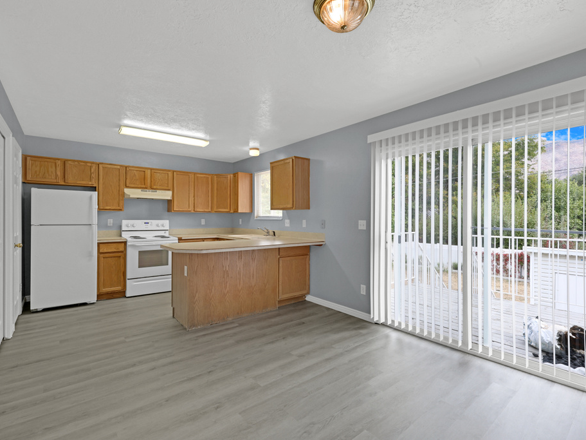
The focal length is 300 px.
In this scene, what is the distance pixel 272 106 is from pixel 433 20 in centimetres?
182

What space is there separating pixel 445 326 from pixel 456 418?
1307 millimetres

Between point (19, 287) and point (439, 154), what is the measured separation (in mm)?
5122

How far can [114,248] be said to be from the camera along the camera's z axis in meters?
4.70

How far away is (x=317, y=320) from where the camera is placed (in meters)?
3.68

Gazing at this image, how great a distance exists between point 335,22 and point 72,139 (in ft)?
15.5

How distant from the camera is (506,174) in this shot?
2.51 metres

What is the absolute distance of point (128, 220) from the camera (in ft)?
17.4

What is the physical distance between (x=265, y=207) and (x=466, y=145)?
12.2 feet

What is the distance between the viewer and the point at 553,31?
1980 millimetres

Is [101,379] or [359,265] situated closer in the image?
[101,379]

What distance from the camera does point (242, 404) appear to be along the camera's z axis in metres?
2.02

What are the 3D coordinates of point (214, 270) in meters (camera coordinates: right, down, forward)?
(-0.92, 0.60, 3.57)

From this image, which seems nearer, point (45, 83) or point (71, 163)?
point (45, 83)

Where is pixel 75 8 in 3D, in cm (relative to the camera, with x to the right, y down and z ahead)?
(-126, -122, 176)

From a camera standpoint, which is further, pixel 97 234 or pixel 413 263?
pixel 97 234

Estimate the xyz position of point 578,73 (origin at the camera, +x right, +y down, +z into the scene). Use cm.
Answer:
(204, -104, 217)

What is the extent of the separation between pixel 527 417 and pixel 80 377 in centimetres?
314

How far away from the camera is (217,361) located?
8.57 ft

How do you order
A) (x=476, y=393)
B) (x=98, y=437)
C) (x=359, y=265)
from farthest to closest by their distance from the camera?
(x=359, y=265)
(x=476, y=393)
(x=98, y=437)

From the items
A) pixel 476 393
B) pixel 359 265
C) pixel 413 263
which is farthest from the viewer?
pixel 359 265

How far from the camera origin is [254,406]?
79.0 inches

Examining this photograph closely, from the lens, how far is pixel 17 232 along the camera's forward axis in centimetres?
353
